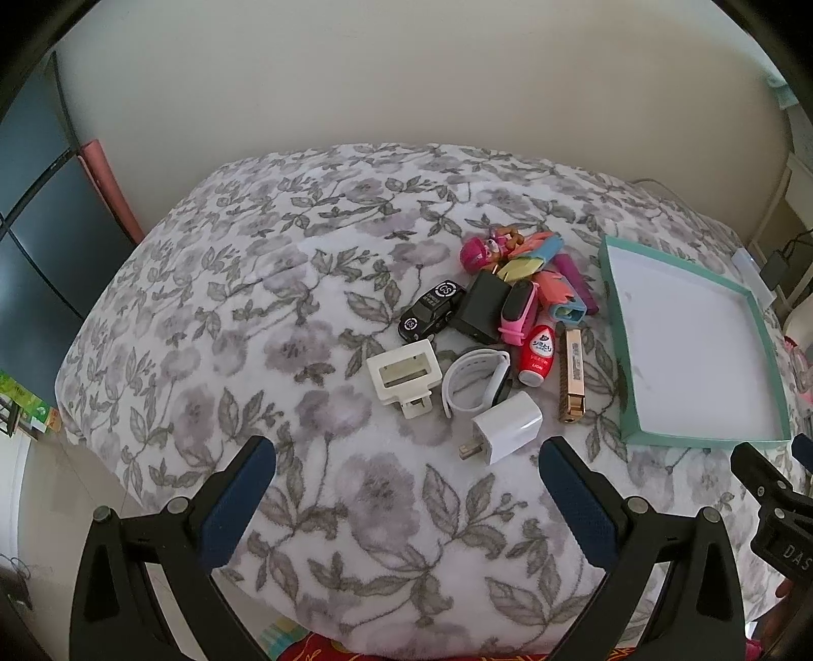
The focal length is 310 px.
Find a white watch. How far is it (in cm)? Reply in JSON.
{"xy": [475, 363], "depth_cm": 24.9}
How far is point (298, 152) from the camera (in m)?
0.567
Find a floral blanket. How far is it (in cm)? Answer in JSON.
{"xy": [247, 315], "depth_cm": 31.7}
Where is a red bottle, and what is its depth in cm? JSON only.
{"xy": [537, 350], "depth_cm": 24.0}
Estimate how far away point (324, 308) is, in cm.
30.8
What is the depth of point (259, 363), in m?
0.281
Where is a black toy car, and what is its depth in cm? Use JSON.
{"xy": [427, 318], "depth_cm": 26.7}
